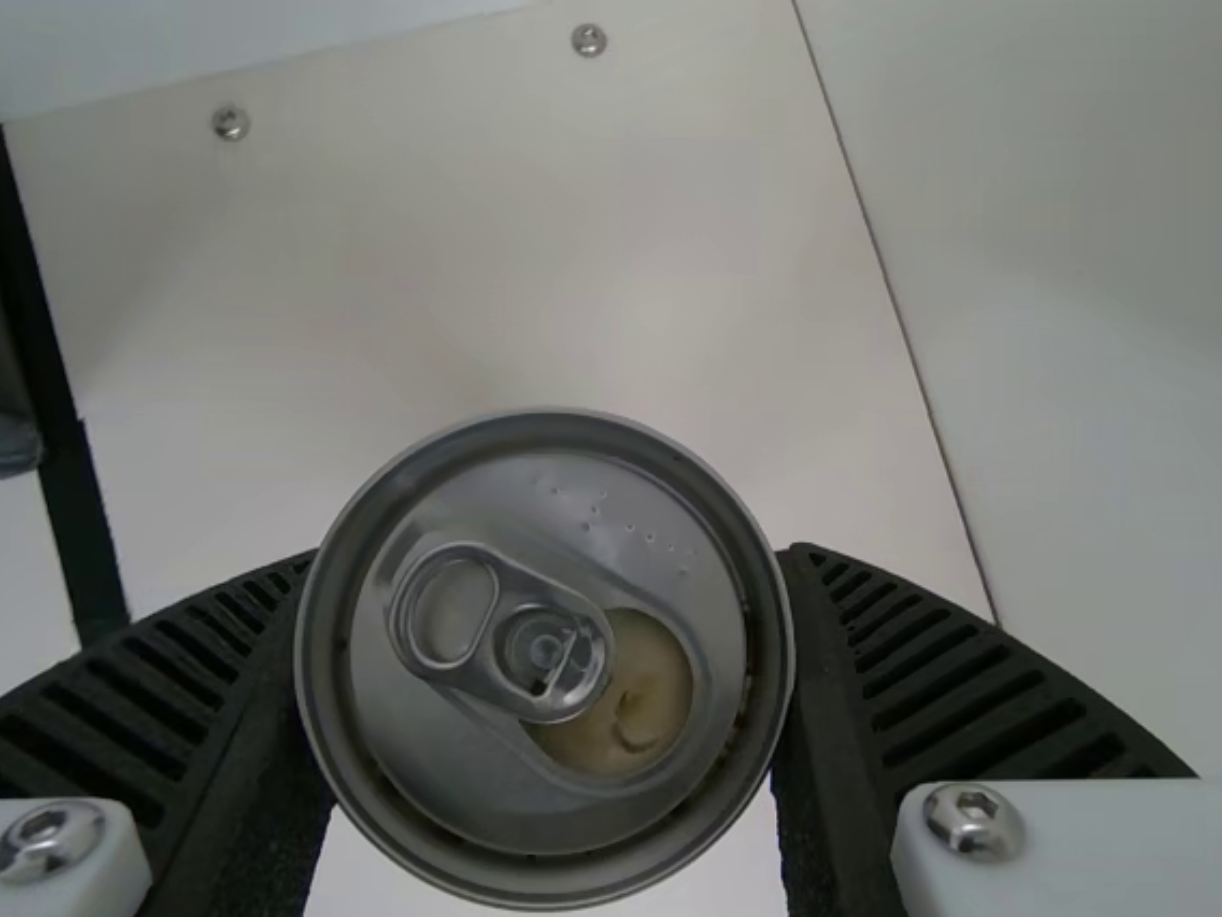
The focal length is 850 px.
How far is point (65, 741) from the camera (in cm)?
7.7
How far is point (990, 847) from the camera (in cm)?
6.4
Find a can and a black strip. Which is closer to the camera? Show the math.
Can: pixel (547, 636), depth ≈ 9.2 cm
Black strip: pixel (69, 485), depth ≈ 29.5 cm
Compare the depths: 9.2 < 29.5
Closer to the camera: can
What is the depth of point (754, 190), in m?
0.324
